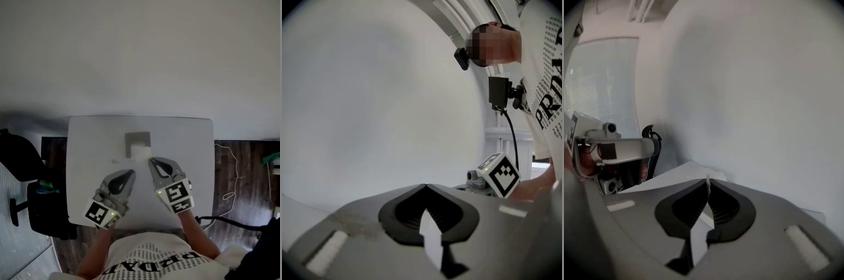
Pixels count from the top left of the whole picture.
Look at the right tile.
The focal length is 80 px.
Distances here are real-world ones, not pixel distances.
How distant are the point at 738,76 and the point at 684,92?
1.307 ft

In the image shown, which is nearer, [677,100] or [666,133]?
[677,100]

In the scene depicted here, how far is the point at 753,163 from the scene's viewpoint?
31.4 cm

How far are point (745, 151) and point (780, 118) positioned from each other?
186mm

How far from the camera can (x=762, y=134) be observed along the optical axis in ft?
0.845

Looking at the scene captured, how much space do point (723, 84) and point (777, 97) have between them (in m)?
0.220

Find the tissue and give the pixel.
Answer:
(707, 181)

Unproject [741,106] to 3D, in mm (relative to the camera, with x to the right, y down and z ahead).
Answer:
(146, -128, 286)

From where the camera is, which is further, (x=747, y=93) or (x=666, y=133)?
(x=666, y=133)

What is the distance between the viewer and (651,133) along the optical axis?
74.6cm

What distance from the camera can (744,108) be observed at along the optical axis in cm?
28.0

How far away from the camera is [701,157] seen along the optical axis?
591 mm

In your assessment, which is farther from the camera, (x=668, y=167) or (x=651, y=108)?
(x=668, y=167)

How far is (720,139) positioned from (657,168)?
1.258m

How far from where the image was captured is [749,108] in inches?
10.55

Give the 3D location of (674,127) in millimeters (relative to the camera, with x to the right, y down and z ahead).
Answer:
(-295, -121, 787)

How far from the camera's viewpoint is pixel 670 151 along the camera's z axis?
41.83 inches

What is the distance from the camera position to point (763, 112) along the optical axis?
23.4 centimetres
